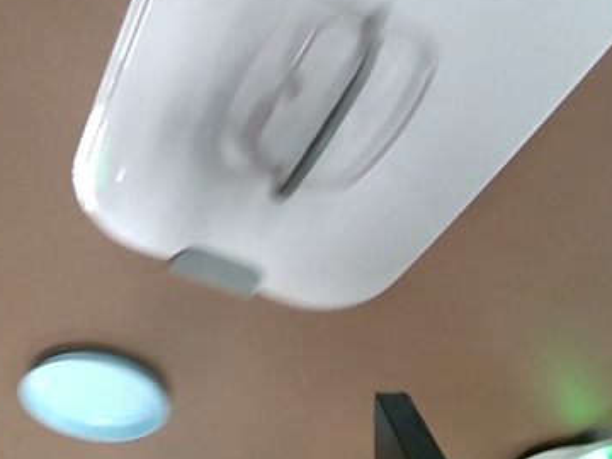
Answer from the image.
Estimate the distance from the camera to the box near (476, 12). Measure in inches. Answer in a sentence.
The distance between the camera and the box near (476, 12) comes out to 13.3 inches.
Distance of the surface at (84, 150) from the lens in inches? Tell me briefly.
The surface at (84, 150) sits 15.7 inches from the camera.
How far does the camera sit from the surface at (170, 379) in inches? Use a full sentence.
The photo places the surface at (170, 379) at a depth of 32.7 inches.
Guess how far the surface at (119, 218) is from the lens. Measure in inches. Tell me briefly.
The surface at (119, 218) sits 16.9 inches from the camera.
The box near (476, 12) and the surface at (84, 150): distance in inches? Use a full sentence.
A string stretched from the box near (476, 12) to the surface at (84, 150) would measure 9.5 inches.
The surface at (368, 162) and the surface at (124, 391): how much farther off is the second one in inches? Use a full sentence.
The offset in depth of the surface at (124, 391) relative to the surface at (368, 162) is 16.9 inches.
